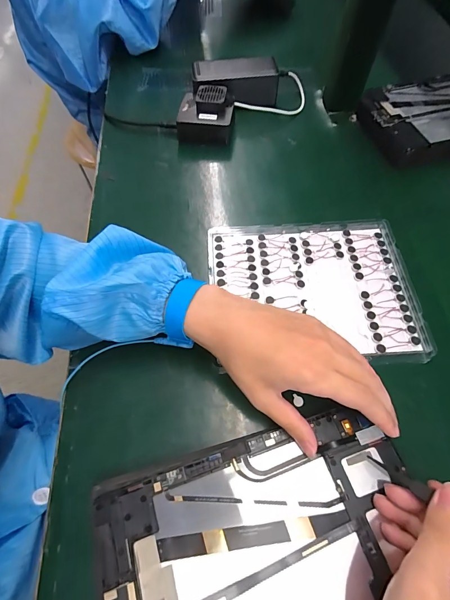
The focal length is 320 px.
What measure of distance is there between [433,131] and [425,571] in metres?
0.515

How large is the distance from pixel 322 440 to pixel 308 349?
0.087 meters

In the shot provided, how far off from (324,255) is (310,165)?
16.3 centimetres

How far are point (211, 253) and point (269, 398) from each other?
179 mm

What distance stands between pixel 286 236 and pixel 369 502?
0.870 ft

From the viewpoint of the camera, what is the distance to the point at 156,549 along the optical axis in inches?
8.94

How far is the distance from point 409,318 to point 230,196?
254 millimetres

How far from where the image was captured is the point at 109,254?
281 millimetres

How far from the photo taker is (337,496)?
24.3 cm

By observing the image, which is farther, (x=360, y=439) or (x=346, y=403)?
(x=360, y=439)

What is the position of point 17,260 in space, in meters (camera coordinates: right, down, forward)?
(-0.191, -0.036, 0.291)

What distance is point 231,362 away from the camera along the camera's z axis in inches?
9.91

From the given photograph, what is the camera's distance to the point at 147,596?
214mm

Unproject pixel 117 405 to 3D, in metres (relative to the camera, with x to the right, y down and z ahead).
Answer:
(-0.099, 0.097, 0.292)

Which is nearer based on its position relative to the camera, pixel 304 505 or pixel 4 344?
pixel 304 505

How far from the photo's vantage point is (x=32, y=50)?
723 millimetres

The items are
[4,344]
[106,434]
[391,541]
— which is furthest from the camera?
[4,344]

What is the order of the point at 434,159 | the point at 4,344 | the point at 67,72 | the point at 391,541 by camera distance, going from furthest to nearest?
the point at 67,72
the point at 434,159
the point at 4,344
the point at 391,541

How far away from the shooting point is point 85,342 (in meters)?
0.305

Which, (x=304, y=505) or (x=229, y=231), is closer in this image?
(x=304, y=505)

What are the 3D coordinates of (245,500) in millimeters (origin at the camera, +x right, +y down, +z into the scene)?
(16, 153, 242)

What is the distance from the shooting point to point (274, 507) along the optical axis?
24.0 centimetres

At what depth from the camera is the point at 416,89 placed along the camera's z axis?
49.5 centimetres
